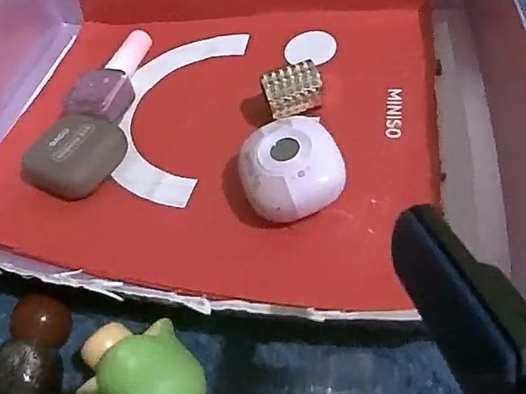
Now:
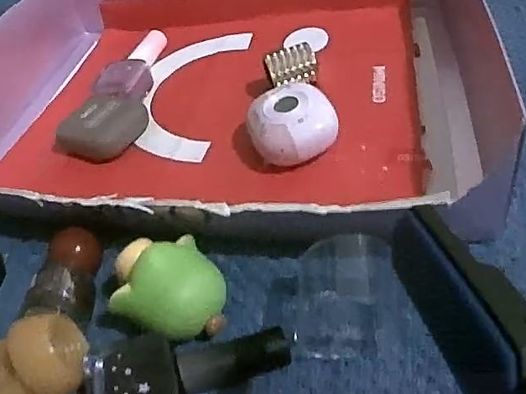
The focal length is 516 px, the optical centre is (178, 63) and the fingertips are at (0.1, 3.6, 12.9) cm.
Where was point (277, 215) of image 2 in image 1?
[266, 316]
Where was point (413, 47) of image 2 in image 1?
[434, 63]
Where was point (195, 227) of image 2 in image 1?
[173, 311]
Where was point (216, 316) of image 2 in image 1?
out of view
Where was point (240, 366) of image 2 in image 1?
out of view
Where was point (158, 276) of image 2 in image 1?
[128, 375]
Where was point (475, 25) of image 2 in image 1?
[508, 42]
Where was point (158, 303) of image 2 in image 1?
out of view
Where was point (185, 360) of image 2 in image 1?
out of view
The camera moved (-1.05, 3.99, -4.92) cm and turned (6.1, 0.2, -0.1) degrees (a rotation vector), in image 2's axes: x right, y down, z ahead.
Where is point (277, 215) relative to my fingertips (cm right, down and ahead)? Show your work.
Same point in image 1: (266, 316)
Lens distortion: too large to triangulate
Depth ≈ 19.6 cm
Right of the camera ≈ 3.9 cm
Down from the camera ≈ 6.1 cm
Offset = (right, down, depth) - fingertips = (3.9, 6.1, 19.6) - (0.1, 3.6, 12.9) = (3.8, 2.5, 6.7) cm
Is that point where the fingertips would close? no
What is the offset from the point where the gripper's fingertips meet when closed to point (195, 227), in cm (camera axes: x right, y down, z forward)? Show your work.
Same point in image 1: (173, 311)
Lens distortion: too large to triangulate
Depth ≈ 22.1 cm
Right of the camera ≈ 0.8 cm
Down from the camera ≈ 7.3 cm
Offset = (right, down, depth) - fingertips = (0.8, 7.3, 22.1) - (0.1, 3.6, 12.9) = (0.7, 3.7, 9.2) cm
Is that point where the fingertips would close? no
